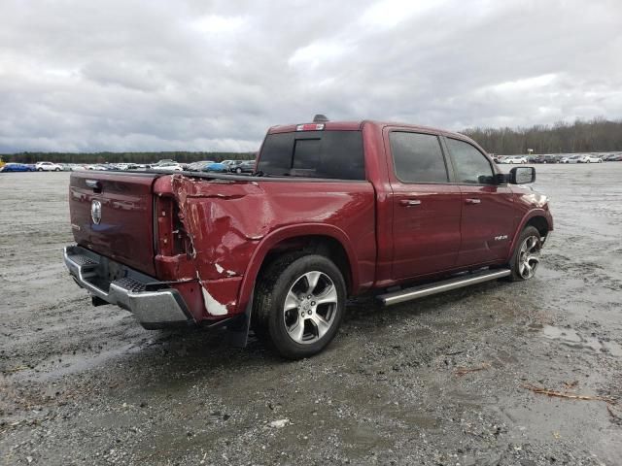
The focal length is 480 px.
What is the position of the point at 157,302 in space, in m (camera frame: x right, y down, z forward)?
(-0.98, 0.44, 3.09)

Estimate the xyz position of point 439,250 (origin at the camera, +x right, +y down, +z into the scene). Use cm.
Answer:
(131, 18, 490)

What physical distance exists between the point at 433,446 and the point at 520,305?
3.13 m

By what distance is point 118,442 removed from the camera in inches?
111

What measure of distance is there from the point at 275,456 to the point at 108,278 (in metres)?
2.09

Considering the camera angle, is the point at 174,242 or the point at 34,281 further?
the point at 34,281

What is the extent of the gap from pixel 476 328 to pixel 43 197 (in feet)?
69.4

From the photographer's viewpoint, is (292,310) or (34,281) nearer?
(292,310)

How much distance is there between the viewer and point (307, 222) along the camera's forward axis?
3.74 meters

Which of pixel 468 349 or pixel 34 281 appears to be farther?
pixel 34 281

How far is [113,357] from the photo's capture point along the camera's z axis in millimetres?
4047

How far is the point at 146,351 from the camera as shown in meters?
4.17

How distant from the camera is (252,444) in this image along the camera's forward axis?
2.80m

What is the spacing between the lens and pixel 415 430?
294 cm

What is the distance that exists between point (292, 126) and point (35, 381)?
10.7ft

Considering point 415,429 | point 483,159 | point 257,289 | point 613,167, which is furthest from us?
point 613,167

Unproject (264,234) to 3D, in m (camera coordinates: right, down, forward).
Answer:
(-0.33, 0.01, 3.48)

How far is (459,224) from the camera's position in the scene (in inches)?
200

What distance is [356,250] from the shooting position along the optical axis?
13.6ft

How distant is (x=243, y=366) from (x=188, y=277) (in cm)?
105

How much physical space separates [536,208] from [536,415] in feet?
12.7

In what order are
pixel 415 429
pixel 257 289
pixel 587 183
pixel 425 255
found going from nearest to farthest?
pixel 415 429, pixel 257 289, pixel 425 255, pixel 587 183

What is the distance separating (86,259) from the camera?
4121 millimetres
